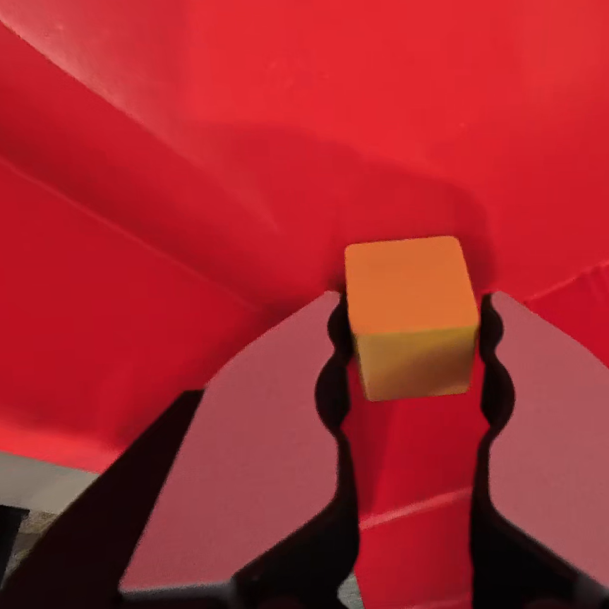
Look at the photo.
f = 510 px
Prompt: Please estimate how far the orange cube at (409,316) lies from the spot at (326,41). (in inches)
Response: 2.3

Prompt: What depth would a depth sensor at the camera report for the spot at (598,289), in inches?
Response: 5.2

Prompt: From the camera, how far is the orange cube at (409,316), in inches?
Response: 4.6

